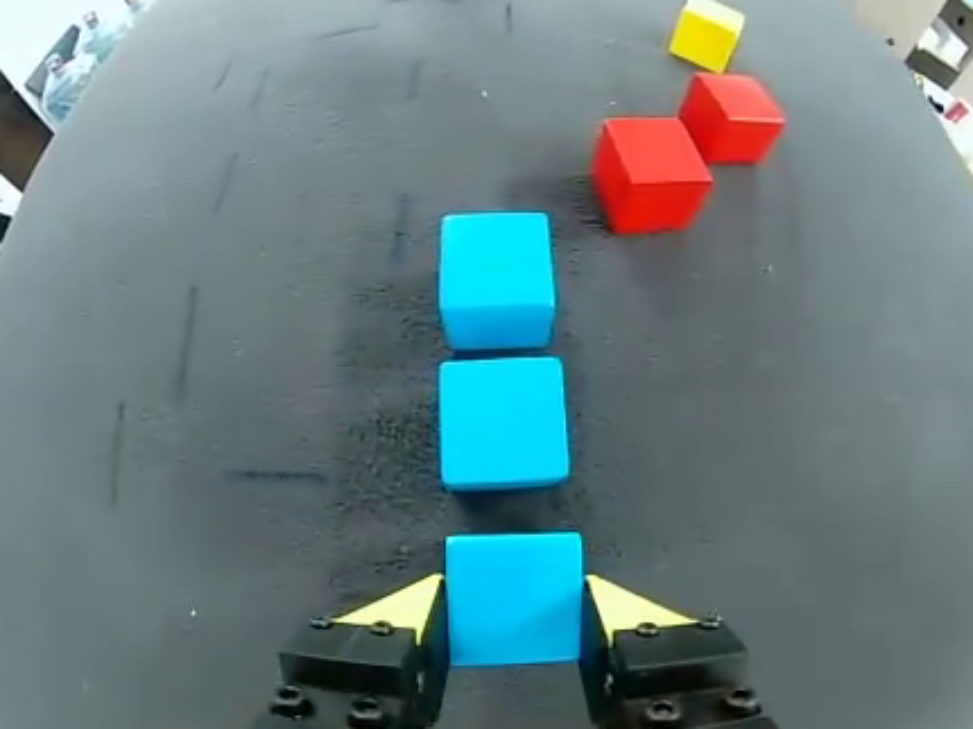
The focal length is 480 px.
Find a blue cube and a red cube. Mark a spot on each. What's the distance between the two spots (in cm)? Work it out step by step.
Blue cube: at (498, 288), depth ≈ 12.3 cm
Red cube: at (650, 175), depth ≈ 13.6 cm
Gap in the image plane ≈ 6.4 cm
Depth gap = 13.6 − 12.3 = 1.3 cm
Total distance = √(gap in the image plane² + depth gap²) = √(6.4² + 1.3²) = 6.5 cm
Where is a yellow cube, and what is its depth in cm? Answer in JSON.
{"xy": [709, 28], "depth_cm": 16.8}
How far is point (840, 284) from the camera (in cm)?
16.3
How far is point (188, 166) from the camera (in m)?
0.17
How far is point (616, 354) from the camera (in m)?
0.15
